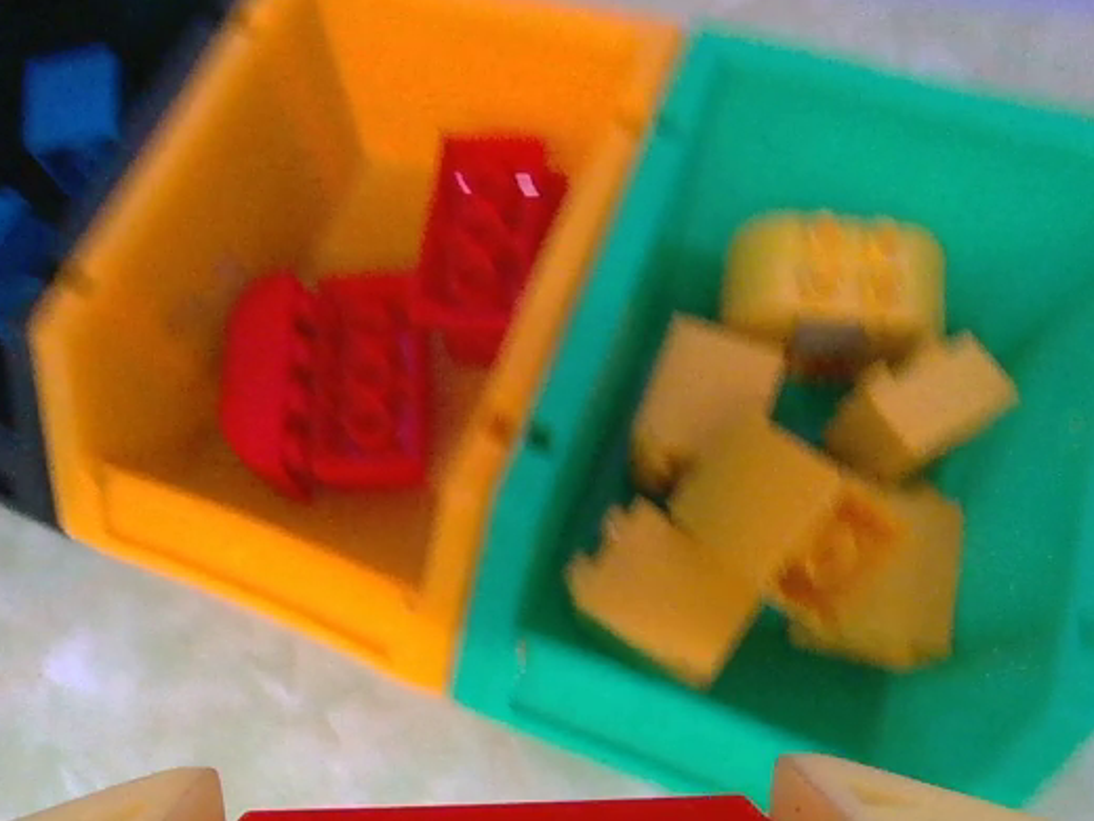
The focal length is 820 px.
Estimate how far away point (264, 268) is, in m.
0.264
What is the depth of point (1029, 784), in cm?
15.8
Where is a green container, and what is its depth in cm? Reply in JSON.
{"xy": [1034, 196], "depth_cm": 20.2}
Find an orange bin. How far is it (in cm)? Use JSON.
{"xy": [291, 158], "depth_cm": 25.8}
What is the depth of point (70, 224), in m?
0.210
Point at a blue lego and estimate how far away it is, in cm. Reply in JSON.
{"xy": [70, 89], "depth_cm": 28.7}
